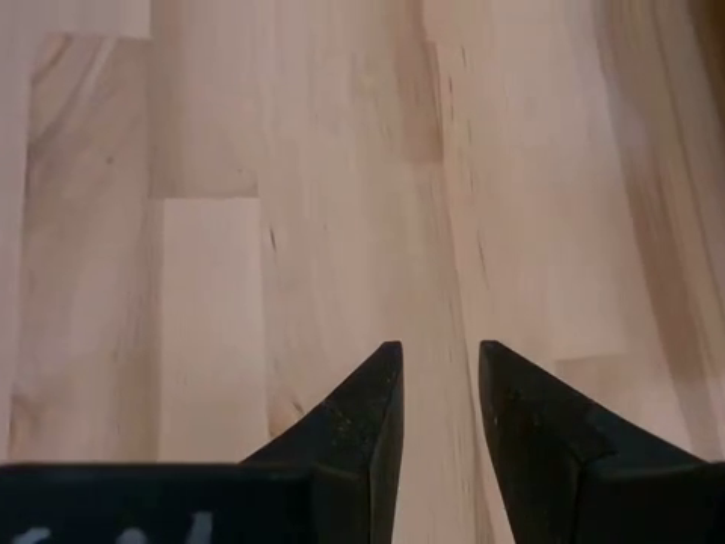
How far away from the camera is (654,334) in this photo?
253 millimetres

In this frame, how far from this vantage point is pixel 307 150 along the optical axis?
0.774 ft

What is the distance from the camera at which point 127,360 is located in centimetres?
20.3

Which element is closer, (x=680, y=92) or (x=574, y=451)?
(x=574, y=451)

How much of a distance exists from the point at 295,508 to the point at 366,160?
0.217 meters

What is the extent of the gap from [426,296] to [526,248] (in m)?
0.061

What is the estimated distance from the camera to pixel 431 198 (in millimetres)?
243

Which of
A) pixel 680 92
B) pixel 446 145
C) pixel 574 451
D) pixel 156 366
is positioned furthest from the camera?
pixel 680 92

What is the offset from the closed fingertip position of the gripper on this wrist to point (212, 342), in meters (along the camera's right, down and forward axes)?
(-0.082, 0.010, 0.102)

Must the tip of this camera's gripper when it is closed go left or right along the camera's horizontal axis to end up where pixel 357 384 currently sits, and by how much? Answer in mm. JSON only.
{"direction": "left", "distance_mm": 20}

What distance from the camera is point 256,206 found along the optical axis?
226 millimetres

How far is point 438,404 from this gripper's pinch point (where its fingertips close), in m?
0.124

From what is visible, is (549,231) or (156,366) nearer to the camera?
(156,366)

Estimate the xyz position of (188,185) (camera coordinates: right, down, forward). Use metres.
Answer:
(-0.076, -0.038, 0.222)

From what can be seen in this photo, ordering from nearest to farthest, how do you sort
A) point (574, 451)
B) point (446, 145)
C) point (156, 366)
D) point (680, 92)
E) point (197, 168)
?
point (574, 451), point (156, 366), point (197, 168), point (446, 145), point (680, 92)

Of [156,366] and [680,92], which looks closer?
[156,366]

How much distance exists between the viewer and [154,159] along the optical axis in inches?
8.73

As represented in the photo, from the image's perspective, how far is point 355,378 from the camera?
0.084m

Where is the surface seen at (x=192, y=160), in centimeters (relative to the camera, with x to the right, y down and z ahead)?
(-7.5, -5.0, 22.5)

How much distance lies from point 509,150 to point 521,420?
21.0 cm

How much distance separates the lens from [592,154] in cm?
26.8

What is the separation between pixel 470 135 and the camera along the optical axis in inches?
10.05

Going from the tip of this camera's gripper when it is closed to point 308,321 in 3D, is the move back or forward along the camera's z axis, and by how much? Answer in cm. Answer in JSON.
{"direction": "forward", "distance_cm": 11.2}

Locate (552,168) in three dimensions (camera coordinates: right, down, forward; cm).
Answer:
(10.5, -5.7, 26.1)

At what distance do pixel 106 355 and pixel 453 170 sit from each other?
178 millimetres

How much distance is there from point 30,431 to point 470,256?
19.7 centimetres

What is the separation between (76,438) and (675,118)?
35.4 cm
